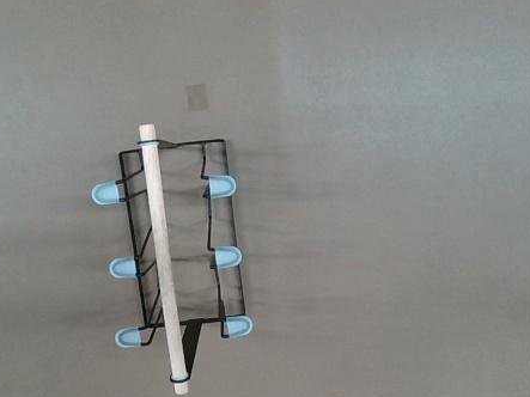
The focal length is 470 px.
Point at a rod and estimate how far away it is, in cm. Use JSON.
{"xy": [147, 144], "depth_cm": 39.6}
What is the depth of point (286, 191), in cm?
57.4
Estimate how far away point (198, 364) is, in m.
0.620
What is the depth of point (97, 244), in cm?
59.6
